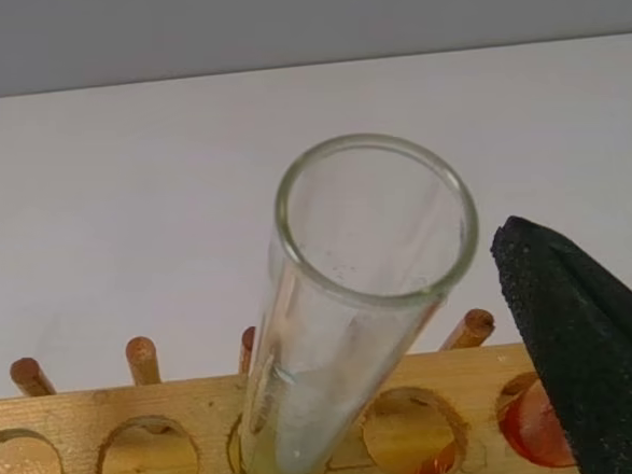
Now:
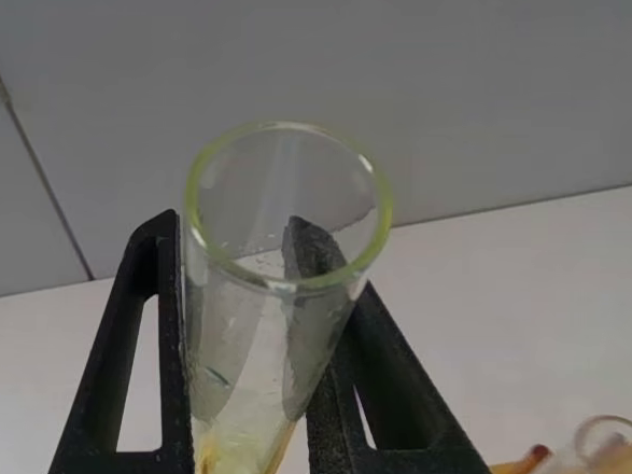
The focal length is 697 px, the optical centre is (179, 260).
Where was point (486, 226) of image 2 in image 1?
[492, 64]
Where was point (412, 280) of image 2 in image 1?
[398, 121]
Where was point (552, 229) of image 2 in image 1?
[574, 73]
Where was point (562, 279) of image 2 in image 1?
[585, 129]
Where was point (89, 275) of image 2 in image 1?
out of view
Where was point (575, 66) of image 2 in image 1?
out of view
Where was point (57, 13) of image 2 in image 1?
out of view
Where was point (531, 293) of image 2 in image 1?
[546, 143]
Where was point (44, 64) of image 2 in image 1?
out of view
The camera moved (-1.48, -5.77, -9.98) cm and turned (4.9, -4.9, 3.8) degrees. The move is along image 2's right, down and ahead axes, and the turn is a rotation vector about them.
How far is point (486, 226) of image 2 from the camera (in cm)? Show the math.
Same point in image 1: (492, 64)
Lens distortion: small
With the camera's turn undone = (492, 64) rotated by (-4.9, 4.9, -3.8) degrees = (547, 98)
Parallax in y = 98 - 226 = -128 px
Pixels from centre = 98 - 260 = -162 px
Depth = (focal length · move down - pixels from centre · move ahead) / parallax = (697 · (-5.77) - (-162) · (-9.98)) / (-128) = (-4021.69 - 1616.76) / (-128) = -5638.45 / (-128) = 44.1 cm
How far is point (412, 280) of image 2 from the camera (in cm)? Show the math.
Same point in image 1: (398, 121)
Lens distortion: small
With the camera's turn undone = (398, 121) rotated by (-4.9, 4.9, -3.8) degrees = (454, 162)
Parallax in y = 162 - 280 = -118 px
Pixels from centre = 162 - 260 = -98 px
Depth = (focal length · move down - pixels from centre · move ahead) / parallax = (697 · (-5.77) - (-98) · (-9.98)) / (-118) = (-4021.69 - 978.04) / (-118) = -4999.73 / (-118) = 42.4 cm
